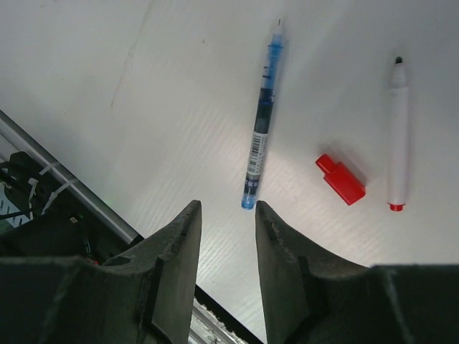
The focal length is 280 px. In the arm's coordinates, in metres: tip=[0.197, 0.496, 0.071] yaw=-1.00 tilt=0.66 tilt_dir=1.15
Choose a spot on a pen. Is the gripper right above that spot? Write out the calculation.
Pen: at (275, 48)
Going straight down, the gripper lands at: (255, 173)
Offset right in the image ≈ 0.008 m
Offset up in the image ≈ 0.079 m
Image right, in the arm's axes = (cos(yaw), sin(yaw)) = (cos(-1.00), sin(-1.00)) = (0.540, -0.841)
Image up, in the arm's axes = (-sin(yaw), cos(yaw)) = (0.841, 0.540)
Move = offset right × image right + offset up × image up = 0.008 × (0.540, -0.841) + 0.079 × (0.841, 0.540) = (0.071, 0.036) m
Goal = tip + move = (0.197, 0.496) + (0.071, 0.036) = (0.268, 0.532) m
Length of the move = √(0.071² + 0.036²) = 0.080 m
Lined up (within 0.02 m)? 0.080 ≥ 0.02, so no
